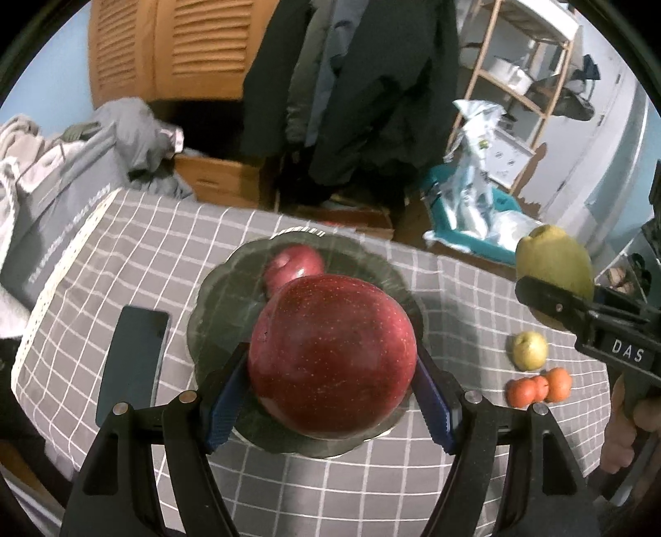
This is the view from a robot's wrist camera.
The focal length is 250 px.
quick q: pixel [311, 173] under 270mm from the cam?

no

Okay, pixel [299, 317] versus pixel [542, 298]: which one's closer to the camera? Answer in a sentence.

Depth-wise, of pixel [299, 317] and pixel [542, 298], the nearer is pixel [299, 317].

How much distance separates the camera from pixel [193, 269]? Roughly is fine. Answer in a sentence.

Along the camera's viewing axis, pixel [193, 269] is 300mm out.

